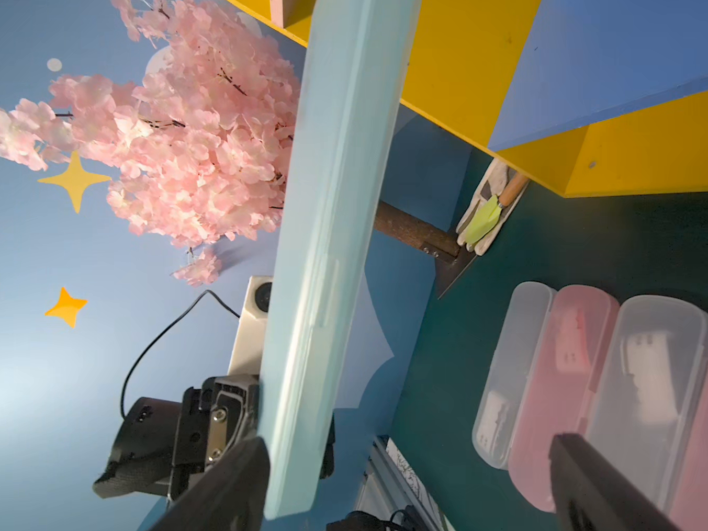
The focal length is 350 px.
Operator: How far from the camera would you say the spot at pixel (x=161, y=263) is?
Robot: 72.0cm
Operator: How far from the camera would you say the spot at pixel (x=514, y=281) is?
Robot: 50.1cm
Operator: How far from the camera would you say the spot at pixel (x=92, y=33) is?
Robot: 71.0cm
Operator: How far from the camera would you say the spot at pixel (x=56, y=515) is?
Robot: 68.0cm
Operator: How far from the camera would you say the spot at pixel (x=182, y=462) is?
Robot: 24.4cm
Operator: How far from the camera would you say the spot at pixel (x=380, y=248) is?
Robot: 78.5cm
